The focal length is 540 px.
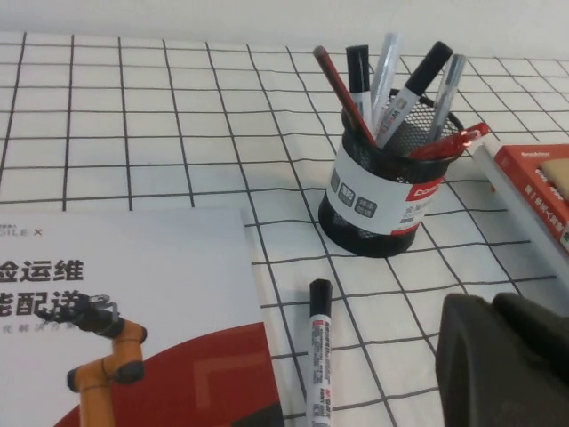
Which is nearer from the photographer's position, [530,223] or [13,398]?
[13,398]

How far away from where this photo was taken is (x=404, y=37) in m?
0.686

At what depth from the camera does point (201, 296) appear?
0.363 m

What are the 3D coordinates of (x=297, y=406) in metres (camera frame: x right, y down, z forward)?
(0.011, 0.110, 0.321)

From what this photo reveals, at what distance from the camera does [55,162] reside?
1.457 feet

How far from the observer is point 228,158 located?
48.3 cm

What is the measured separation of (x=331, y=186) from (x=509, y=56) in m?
0.470

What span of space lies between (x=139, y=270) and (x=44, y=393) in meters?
0.100

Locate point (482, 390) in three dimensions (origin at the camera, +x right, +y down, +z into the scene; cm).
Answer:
(2.7, 2.3, 7.3)

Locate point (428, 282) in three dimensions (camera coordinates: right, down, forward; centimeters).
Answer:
(11.4, 4.7, 41.0)

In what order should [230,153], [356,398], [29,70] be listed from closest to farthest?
1. [356,398]
2. [230,153]
3. [29,70]

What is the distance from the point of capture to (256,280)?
385 mm

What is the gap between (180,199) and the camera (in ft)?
1.424

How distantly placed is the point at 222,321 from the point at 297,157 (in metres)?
0.202

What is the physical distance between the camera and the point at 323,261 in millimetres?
409

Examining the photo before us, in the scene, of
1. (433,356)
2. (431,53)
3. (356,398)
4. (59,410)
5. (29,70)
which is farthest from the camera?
(29,70)

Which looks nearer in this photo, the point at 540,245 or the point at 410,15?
the point at 540,245

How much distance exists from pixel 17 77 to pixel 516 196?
471mm

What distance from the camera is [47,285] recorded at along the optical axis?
1.151 feet

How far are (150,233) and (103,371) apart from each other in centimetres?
11.6

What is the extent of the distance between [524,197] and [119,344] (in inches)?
13.24

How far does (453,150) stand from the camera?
34.9 cm

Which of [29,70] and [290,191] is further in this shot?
[29,70]
